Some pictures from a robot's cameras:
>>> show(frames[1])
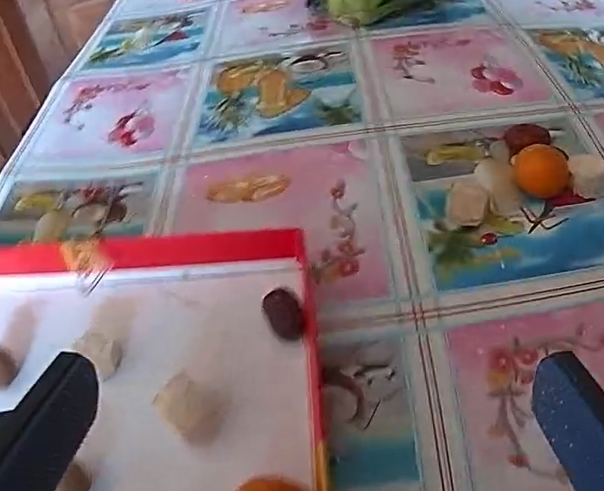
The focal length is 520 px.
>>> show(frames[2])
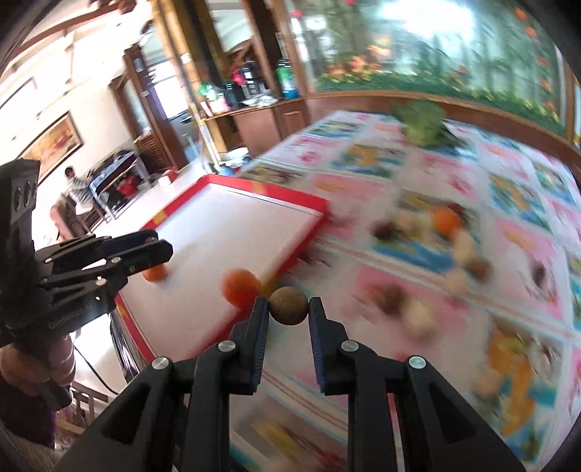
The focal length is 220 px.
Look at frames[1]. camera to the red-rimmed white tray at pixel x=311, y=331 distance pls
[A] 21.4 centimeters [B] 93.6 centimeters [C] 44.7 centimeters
A
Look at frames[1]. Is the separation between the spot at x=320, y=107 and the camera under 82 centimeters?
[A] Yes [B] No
A
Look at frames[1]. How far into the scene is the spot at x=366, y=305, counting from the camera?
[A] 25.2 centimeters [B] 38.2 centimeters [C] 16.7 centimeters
A
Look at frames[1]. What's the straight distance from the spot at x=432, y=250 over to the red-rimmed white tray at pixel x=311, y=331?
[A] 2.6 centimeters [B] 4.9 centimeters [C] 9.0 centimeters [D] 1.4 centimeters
C
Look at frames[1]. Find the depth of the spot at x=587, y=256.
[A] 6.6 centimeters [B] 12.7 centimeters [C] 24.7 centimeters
C
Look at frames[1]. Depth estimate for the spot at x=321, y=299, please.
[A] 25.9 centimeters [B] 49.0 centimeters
A
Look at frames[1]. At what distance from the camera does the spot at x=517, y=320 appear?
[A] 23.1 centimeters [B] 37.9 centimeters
A
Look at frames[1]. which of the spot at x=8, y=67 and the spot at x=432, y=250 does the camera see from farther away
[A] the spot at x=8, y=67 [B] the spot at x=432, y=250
A
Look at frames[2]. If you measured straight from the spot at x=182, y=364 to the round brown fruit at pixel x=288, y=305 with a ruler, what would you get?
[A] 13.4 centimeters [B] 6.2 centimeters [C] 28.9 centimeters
B
